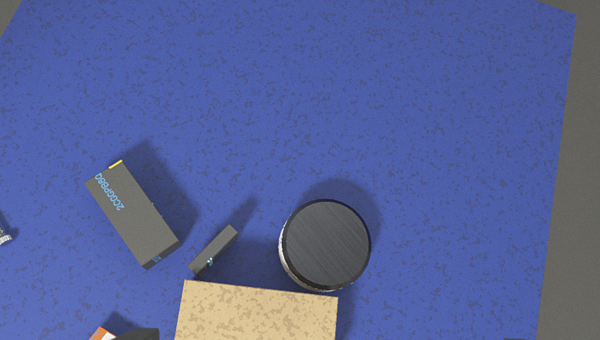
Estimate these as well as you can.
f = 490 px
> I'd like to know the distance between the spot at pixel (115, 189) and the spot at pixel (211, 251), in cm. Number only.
10.3
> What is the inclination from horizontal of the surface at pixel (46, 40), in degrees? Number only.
0
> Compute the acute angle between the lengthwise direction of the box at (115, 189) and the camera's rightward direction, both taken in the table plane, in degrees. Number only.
52
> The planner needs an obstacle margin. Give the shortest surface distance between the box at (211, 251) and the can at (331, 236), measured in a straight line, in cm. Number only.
4.0
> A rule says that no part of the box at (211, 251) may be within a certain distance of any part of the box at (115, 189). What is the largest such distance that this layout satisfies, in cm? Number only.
2.2
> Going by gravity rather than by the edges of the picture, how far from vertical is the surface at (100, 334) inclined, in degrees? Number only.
62
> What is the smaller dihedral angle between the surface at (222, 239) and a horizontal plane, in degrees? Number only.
0
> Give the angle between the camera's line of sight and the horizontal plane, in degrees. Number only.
71
